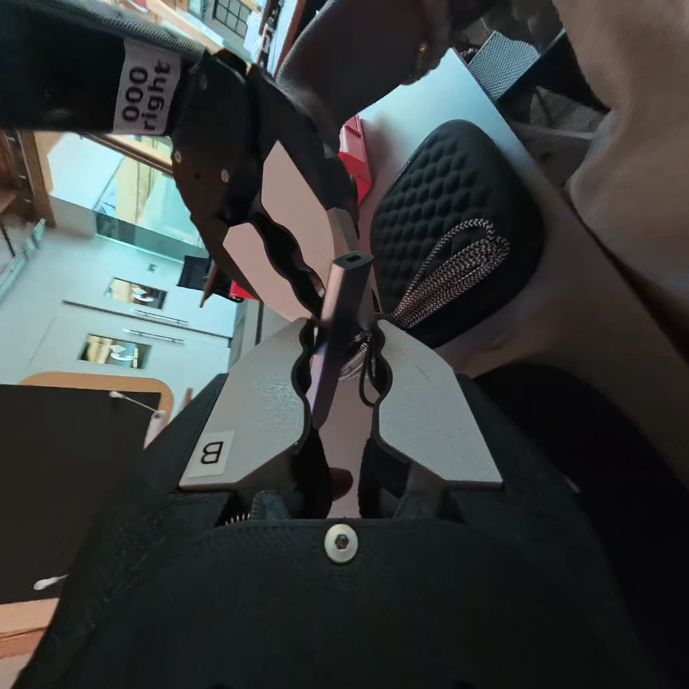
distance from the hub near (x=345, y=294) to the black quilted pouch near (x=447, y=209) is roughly 5.7 inches
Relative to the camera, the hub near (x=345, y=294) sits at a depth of 4.3 inches.
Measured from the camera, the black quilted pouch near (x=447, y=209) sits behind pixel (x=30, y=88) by 4.2 inches.
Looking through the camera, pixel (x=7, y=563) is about 14.9 inches away.
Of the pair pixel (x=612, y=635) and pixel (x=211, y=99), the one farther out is pixel (x=211, y=99).
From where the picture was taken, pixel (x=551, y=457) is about 4.7 inches away.
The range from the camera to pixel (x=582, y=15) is 4.4 inches.
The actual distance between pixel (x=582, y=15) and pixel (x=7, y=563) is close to 28.6 inches.
